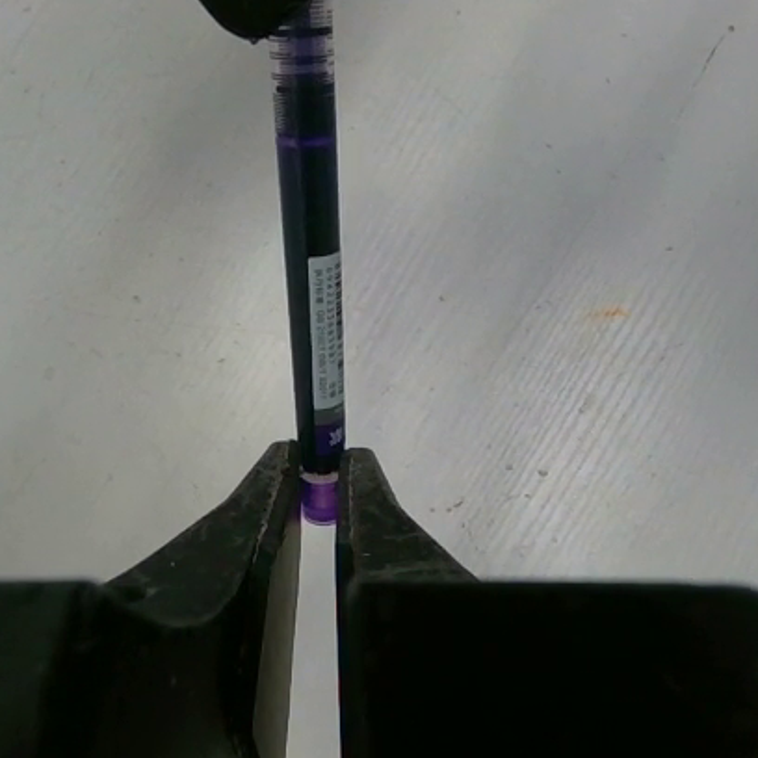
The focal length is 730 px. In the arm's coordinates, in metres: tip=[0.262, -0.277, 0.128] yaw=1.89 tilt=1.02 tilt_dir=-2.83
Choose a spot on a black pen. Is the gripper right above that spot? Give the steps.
Black pen: pixel (300, 49)
Where the gripper would land: (324, 464)
Offset right in the picture ≈ -0.002 m
Offset up in the picture ≈ 0.053 m
Picture right, in the arm's axes = (cos(yaw), sin(yaw)) = (cos(1.89), sin(1.89)) = (-0.314, 0.949)
Picture up, in the arm's axes = (-sin(yaw), cos(yaw)) = (-0.949, -0.314)
Move = offset right × picture right + offset up × picture up = -0.002 × (-0.314, 0.949) + 0.053 × (-0.949, -0.314) = (-0.050, -0.019) m
New position = tip + move = (0.262, -0.277) + (-0.050, -0.019) = (0.212, -0.296) m
Length of the move = √((-0.050)² + (-0.019)²) = 0.053 m
Lined up (within 0.02 m)? 0.053 ≥ 0.02, so no
